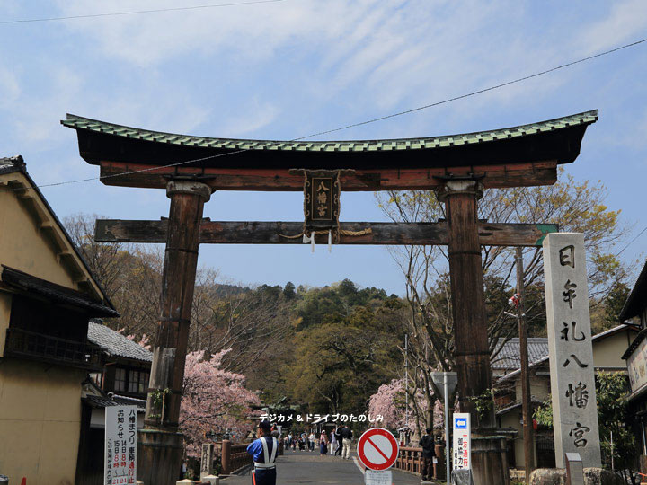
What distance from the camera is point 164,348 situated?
47.3ft

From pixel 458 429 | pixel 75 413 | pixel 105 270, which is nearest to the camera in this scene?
pixel 458 429

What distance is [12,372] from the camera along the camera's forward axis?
631 inches

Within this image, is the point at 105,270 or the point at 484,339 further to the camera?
the point at 105,270

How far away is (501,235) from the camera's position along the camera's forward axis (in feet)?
50.4

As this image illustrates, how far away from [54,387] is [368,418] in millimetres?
39877

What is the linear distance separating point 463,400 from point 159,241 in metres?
8.65

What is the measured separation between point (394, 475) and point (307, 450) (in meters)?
36.9

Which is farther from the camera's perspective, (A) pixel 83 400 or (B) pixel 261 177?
(A) pixel 83 400

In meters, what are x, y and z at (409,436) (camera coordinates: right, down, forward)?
(6.49, 14.64, 45.16)

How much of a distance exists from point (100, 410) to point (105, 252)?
25620mm

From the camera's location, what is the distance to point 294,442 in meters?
67.5

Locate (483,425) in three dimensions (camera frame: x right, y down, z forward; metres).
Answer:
(3.63, 4.17, 13.61)

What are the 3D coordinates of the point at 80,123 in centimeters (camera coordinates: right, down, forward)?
(-640, -314, 1573)

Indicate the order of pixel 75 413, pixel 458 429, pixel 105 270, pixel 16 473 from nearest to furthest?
pixel 458 429
pixel 16 473
pixel 75 413
pixel 105 270

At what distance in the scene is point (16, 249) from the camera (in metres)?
16.6

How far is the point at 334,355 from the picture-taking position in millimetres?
59719

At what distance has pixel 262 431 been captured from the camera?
1035 centimetres

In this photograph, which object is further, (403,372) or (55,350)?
(403,372)

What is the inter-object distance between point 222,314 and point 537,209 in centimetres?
3312

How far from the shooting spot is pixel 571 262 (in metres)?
13.0

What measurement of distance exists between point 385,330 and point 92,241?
27850mm

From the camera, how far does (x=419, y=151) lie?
51.3ft
